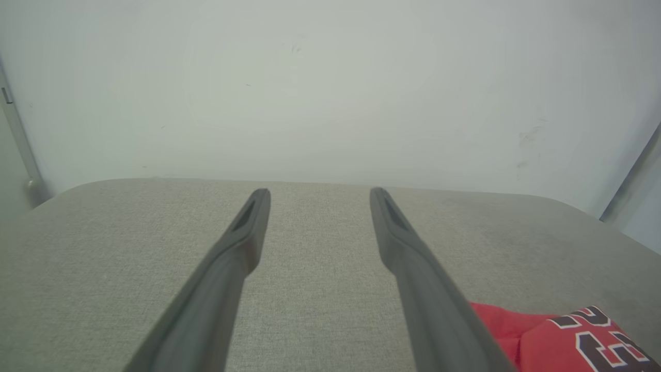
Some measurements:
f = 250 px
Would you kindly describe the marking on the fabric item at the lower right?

Black numerals with white outlines

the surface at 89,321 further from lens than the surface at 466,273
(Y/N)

N

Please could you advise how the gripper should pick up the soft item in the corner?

Pinch a raised fold gently

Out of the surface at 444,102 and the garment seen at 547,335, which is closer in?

The garment seen at 547,335

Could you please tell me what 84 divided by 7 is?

12

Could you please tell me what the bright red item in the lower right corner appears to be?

It appears to be a piece of fabric, likely a sports jersey.

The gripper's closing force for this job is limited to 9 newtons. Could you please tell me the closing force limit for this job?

9 newtons

